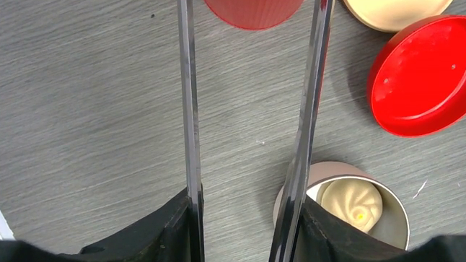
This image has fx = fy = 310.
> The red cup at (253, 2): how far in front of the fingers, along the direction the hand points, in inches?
4.4 in.
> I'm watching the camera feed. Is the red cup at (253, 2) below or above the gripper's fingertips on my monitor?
Above.
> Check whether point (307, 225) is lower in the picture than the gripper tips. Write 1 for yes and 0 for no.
1.
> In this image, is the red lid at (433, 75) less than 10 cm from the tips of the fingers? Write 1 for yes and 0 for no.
0
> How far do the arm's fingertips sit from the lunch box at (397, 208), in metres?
0.189 m.
